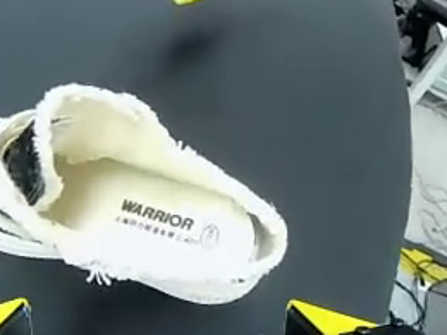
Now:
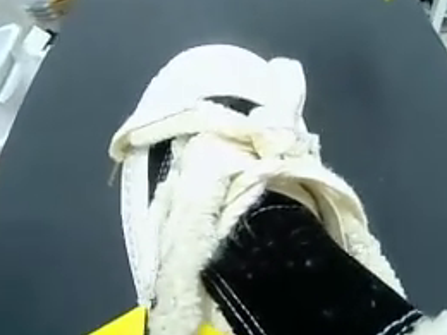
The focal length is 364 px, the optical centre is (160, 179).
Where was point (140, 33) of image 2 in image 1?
out of view
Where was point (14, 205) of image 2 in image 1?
out of view
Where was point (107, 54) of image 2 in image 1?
out of view
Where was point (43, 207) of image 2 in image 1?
out of view
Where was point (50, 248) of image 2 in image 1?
out of view
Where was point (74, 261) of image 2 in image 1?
out of view
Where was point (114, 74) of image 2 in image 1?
out of view
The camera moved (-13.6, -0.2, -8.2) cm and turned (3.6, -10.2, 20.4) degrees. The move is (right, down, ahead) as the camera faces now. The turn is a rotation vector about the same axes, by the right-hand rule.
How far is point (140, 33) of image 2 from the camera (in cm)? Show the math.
Same point in image 1: out of view, so can't triangulate
Depth by eye ≈ 58.5 cm
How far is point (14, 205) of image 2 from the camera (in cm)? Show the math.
Same point in image 1: out of view, so can't triangulate
Depth by eye ≈ 48.9 cm
